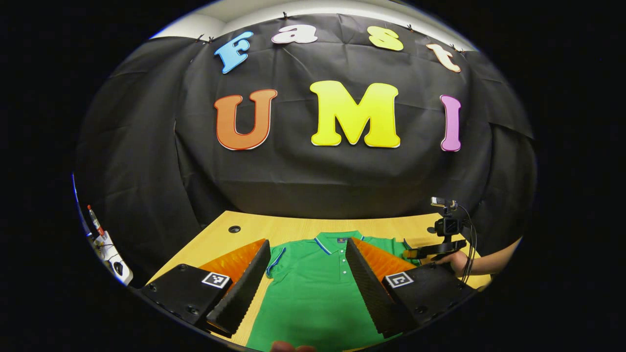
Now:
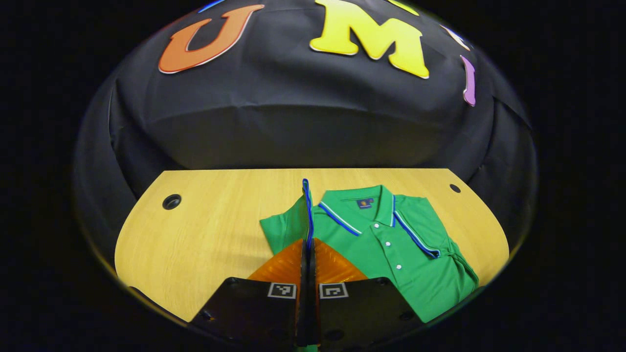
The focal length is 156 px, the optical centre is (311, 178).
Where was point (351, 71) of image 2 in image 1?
[337, 159]
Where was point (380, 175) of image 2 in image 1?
[363, 223]
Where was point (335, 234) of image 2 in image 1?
[315, 253]
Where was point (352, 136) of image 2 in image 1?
[342, 200]
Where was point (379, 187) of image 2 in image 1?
[355, 231]
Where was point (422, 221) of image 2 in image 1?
hidden
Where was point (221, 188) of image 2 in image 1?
[264, 226]
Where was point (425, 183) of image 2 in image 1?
[399, 227]
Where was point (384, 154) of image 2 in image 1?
[367, 209]
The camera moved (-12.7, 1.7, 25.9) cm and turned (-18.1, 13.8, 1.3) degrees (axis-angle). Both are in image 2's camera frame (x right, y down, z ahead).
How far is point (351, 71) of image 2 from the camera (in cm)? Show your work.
Match in image 1: (337, 159)
Lens distortion: too large to triangulate
Depth ≈ 25.8 cm
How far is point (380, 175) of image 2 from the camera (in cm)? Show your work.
Match in image 1: (363, 223)
Lens distortion: too large to triangulate
Depth ≈ 39.4 cm
